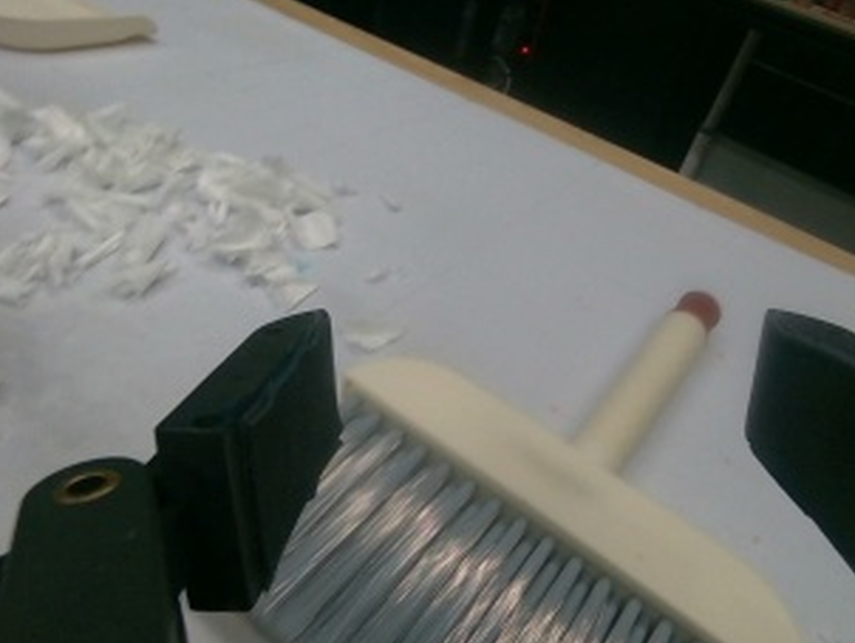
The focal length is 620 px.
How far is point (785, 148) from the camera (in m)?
1.548
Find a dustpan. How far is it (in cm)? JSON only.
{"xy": [26, 21], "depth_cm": 35.9}
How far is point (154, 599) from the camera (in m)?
0.049
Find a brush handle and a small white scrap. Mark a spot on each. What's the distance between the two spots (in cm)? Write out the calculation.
Brush handle: at (618, 423), depth ≈ 24.6 cm
Small white scrap: at (369, 338), depth ≈ 25.2 cm
Offset in the image plane ≈ 10.6 cm
Depth offset = 25.2 − 24.6 = 0.6 cm
Straight-line distance = √(offset in the image plane² + depth offset²) = √(10.6² + 0.6²) = 10.6 cm
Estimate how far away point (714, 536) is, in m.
0.219
